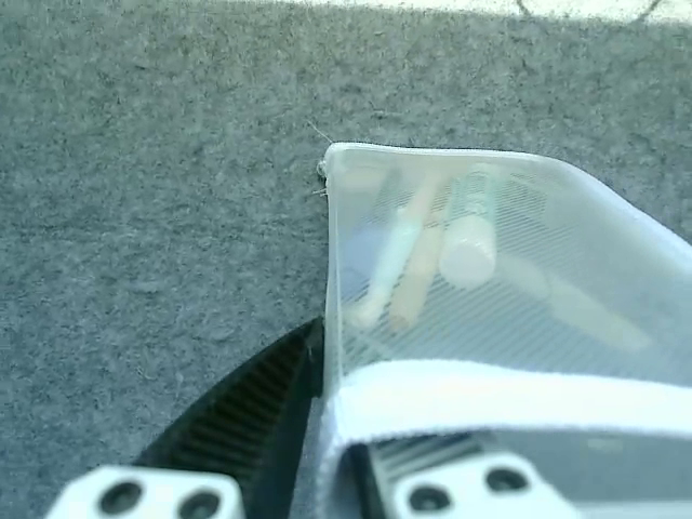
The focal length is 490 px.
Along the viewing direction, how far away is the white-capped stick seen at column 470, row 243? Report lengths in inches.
9.8

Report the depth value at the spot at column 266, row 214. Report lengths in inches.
10.7

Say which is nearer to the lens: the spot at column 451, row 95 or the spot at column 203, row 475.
spot at column 203, row 475

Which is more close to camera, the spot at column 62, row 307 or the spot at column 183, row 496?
spot at column 183, row 496

